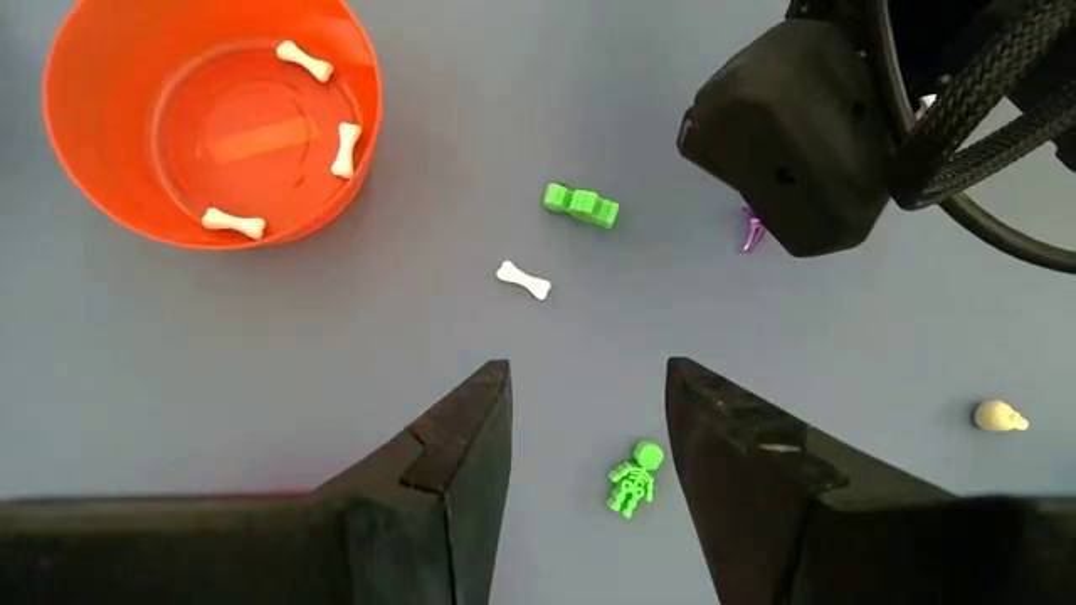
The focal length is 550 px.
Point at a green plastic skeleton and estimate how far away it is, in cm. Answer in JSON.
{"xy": [632, 478], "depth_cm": 24.5}
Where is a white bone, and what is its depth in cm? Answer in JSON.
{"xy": [510, 274], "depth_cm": 25.4}
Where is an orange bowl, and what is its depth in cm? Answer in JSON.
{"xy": [192, 123], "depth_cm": 24.0}
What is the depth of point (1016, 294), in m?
0.294
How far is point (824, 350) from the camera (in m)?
0.275
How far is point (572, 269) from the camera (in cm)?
26.1
